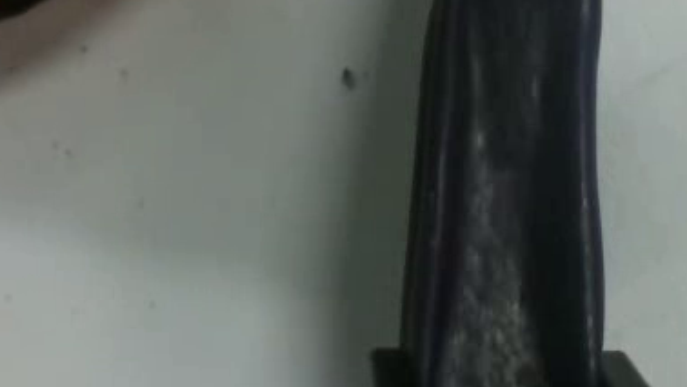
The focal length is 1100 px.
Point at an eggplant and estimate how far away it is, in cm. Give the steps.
Location: (506, 280)
Edges: (414, 174), (596, 177)
Span in pixels = √((596 − 414)² + (177 − 174)²) = 182 px
Actual span ≈ 3.0 cm
Distance = focal length × actual span ÷ span in pixels = 1100 × 3.0 ÷ 182 = 18.1 cm
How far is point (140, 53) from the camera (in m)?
0.233
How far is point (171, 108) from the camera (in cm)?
23.3
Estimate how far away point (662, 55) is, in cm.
22.7
